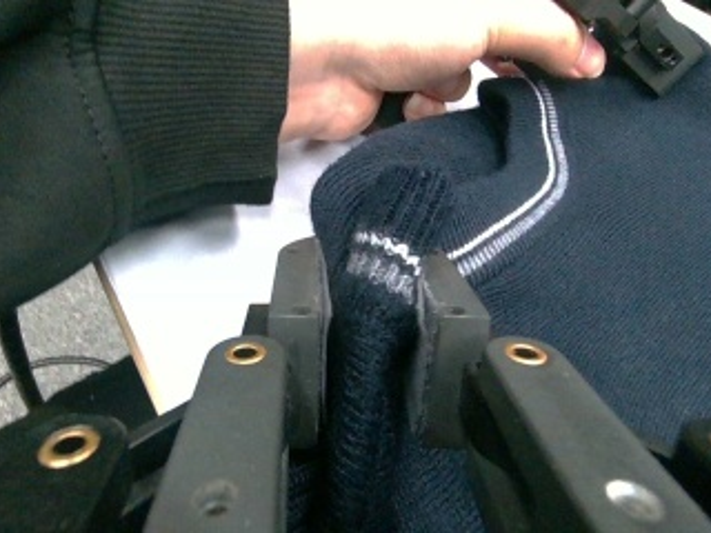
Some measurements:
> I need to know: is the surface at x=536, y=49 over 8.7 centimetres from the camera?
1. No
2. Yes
2
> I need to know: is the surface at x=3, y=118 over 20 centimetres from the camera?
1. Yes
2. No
2
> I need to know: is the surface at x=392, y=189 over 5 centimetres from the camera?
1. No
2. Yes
2
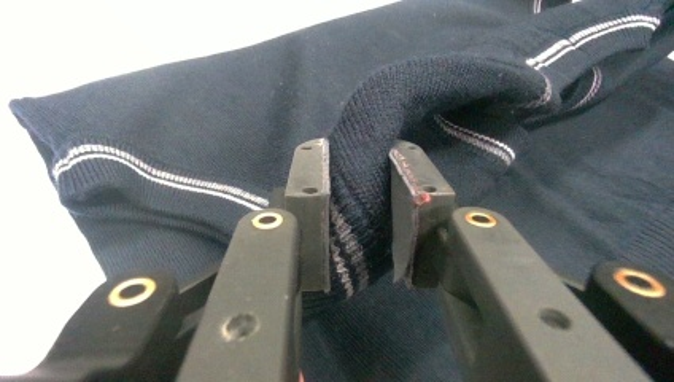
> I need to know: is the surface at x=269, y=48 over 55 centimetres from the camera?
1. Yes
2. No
2
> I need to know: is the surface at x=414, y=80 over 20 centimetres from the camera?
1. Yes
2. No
2
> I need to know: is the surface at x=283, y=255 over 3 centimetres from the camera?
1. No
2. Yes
2
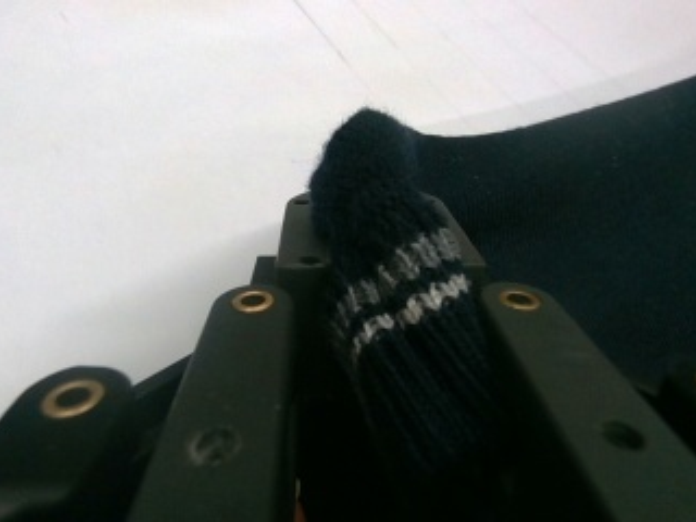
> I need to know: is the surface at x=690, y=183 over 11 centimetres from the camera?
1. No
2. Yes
2
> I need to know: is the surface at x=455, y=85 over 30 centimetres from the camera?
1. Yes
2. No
2
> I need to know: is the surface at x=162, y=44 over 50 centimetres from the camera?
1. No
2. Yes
1
